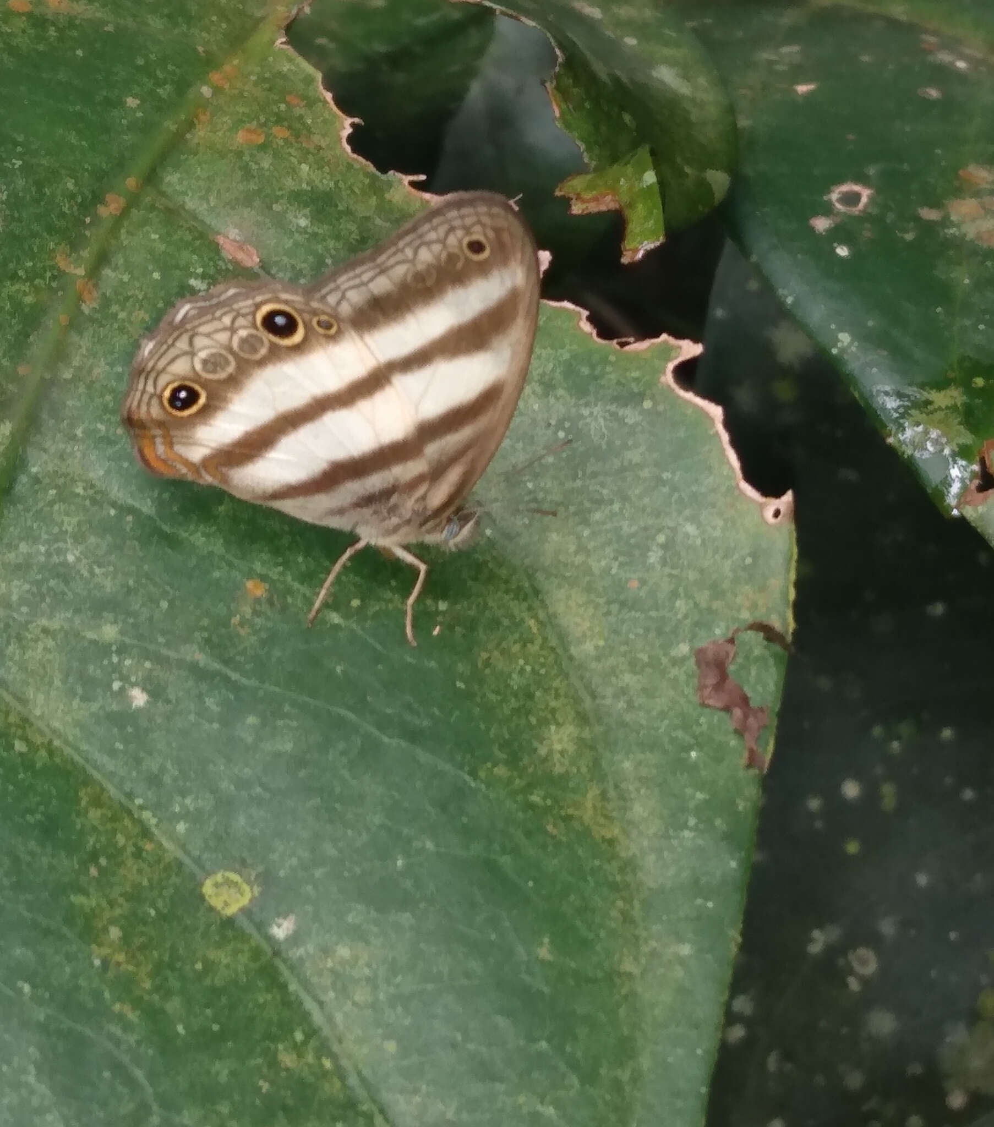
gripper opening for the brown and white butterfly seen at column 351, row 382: 2.7 cm
